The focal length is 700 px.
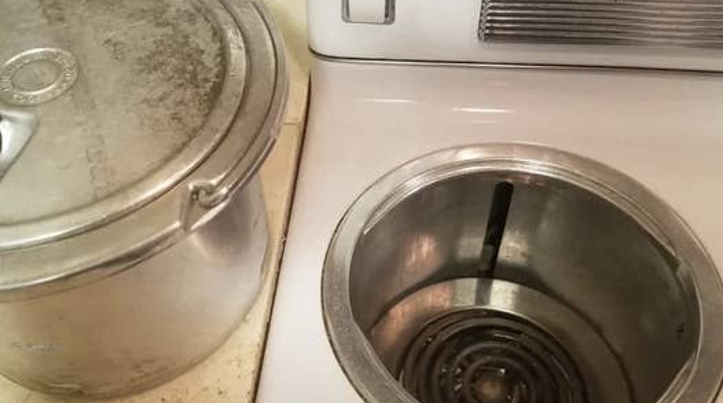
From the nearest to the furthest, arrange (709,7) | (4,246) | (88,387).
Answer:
(4,246) → (88,387) → (709,7)

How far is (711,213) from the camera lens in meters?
0.59

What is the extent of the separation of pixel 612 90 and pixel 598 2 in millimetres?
92

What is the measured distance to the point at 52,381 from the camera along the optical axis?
42 centimetres

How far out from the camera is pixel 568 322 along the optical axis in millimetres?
713

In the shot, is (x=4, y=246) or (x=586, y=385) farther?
(x=586, y=385)

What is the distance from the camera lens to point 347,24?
0.60 m

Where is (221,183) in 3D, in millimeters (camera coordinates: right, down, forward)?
(-73, -9, 361)

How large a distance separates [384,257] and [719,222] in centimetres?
28

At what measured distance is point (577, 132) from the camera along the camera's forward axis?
64 centimetres

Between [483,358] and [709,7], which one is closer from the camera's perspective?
[709,7]

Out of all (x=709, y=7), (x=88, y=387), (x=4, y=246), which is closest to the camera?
(x=4, y=246)

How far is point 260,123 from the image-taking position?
15.2 inches

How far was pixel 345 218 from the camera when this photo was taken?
568 mm

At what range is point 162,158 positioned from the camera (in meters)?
0.37

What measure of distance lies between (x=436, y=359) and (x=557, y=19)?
336 millimetres

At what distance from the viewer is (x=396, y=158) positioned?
2.02 ft

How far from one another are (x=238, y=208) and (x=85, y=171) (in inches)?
3.9

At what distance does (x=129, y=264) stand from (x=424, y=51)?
369 mm

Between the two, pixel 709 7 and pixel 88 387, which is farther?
pixel 709 7

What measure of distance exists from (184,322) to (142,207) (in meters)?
0.10

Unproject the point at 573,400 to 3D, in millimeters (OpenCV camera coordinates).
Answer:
(203, 191, 679)

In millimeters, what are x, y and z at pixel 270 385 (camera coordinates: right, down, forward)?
(-63, 126, 477)
